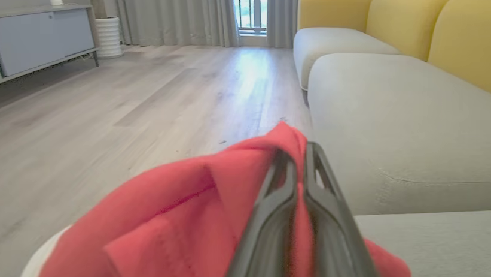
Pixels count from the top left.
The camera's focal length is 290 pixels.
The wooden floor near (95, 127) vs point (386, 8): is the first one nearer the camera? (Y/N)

Y.

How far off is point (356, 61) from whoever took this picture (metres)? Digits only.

1.2

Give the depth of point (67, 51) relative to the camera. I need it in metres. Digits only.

2.3

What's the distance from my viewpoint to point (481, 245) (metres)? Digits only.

0.3

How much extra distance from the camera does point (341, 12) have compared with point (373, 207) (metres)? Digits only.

1.9

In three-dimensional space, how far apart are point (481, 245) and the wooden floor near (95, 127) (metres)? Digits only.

1.6

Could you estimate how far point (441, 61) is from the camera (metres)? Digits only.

1.2

